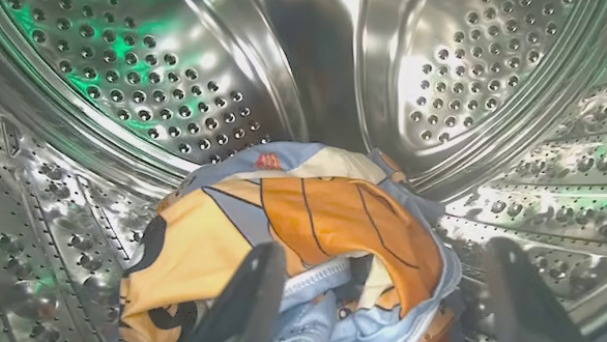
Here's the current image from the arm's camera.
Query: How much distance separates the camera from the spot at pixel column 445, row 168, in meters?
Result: 0.456
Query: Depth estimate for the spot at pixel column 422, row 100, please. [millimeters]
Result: 436
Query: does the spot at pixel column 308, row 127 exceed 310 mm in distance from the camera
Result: Yes
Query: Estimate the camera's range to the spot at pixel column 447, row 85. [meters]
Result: 0.425
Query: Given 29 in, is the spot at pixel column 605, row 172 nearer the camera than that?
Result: Yes
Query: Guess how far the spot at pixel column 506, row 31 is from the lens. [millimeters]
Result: 395
